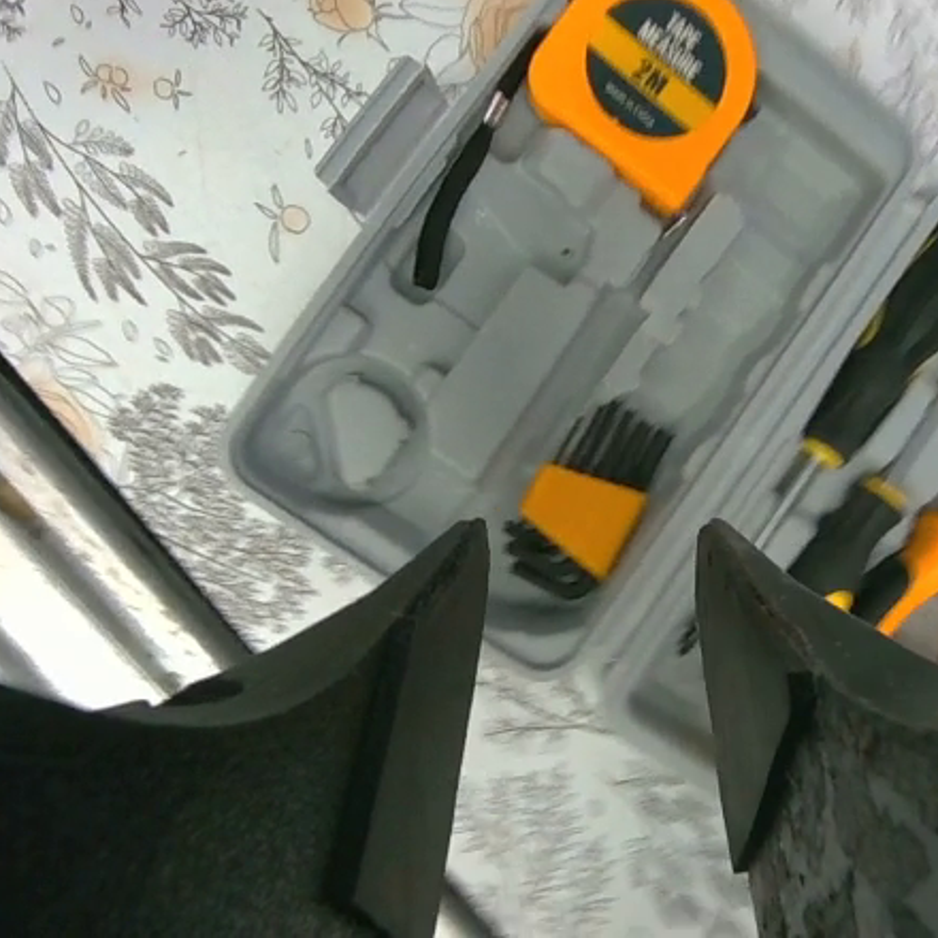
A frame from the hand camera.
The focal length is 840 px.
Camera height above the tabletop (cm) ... 26
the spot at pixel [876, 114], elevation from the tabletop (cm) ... 2
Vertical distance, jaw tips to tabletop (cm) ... 11
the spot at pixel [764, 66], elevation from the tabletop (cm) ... 2
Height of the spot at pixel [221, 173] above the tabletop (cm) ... 0
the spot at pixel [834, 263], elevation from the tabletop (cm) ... 2
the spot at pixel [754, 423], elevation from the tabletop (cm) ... 2
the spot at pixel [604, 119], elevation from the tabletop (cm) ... 3
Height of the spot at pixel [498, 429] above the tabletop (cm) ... 2
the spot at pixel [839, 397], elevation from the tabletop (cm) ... 2
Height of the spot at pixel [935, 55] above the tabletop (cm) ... 0
